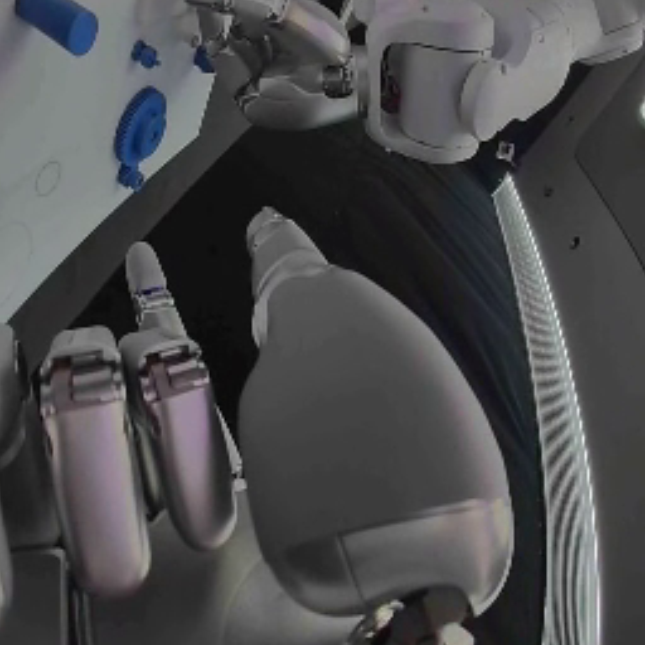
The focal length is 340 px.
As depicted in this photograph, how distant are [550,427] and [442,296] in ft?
2.74

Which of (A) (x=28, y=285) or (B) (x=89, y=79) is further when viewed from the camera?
(A) (x=28, y=285)

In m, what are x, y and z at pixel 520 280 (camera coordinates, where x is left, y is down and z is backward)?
(-1.486, -0.222, -2.347)

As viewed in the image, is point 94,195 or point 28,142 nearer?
point 28,142

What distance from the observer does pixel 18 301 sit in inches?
7.50

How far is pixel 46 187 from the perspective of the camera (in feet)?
0.55

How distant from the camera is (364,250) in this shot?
1.28 m

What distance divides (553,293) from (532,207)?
83.0 centimetres

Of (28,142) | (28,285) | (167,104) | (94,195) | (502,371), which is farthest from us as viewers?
(502,371)

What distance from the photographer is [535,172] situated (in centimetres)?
268.0

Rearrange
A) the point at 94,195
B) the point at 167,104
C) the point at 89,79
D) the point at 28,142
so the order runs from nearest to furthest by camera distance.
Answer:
the point at 28,142 → the point at 89,79 → the point at 94,195 → the point at 167,104

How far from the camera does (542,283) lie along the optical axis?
2.18 metres

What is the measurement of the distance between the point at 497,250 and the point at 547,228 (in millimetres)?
456

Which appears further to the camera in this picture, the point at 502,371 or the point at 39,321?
the point at 502,371

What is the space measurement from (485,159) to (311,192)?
249.6 centimetres

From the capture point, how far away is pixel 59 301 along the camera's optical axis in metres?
0.27

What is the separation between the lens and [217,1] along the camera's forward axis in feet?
0.58

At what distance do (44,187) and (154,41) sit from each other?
12.3 cm

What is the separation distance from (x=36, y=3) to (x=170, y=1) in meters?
0.13

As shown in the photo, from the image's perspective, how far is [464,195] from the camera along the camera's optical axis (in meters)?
2.52

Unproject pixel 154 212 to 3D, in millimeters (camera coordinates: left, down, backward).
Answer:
(226, -120, -413)

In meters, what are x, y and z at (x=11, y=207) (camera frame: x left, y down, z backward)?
(0.184, -0.054, -0.141)

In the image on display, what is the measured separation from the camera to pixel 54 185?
174mm
